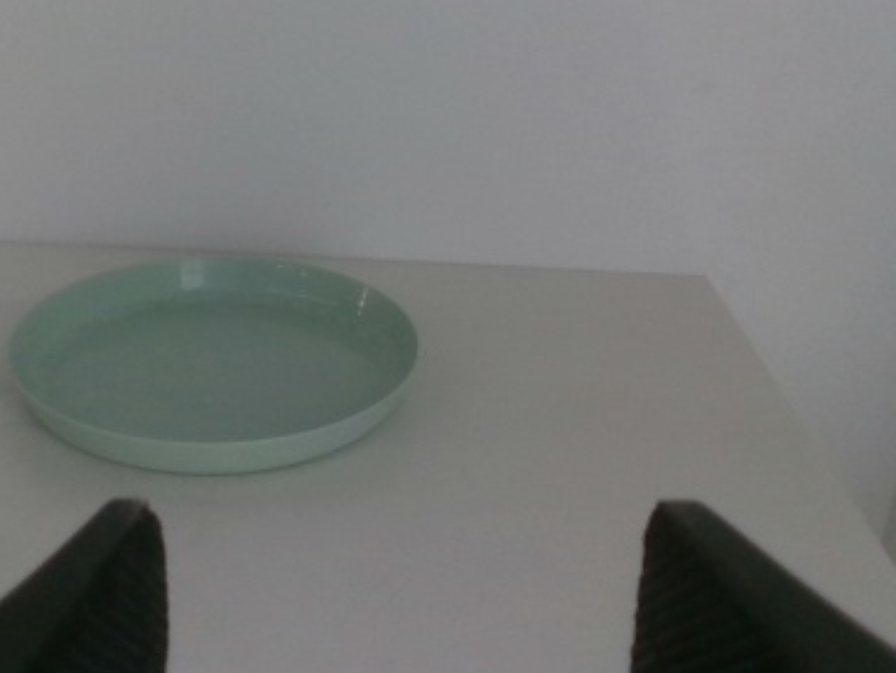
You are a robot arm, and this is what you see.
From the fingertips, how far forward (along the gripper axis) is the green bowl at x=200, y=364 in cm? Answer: 38.1 cm
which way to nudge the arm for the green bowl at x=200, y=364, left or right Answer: Left
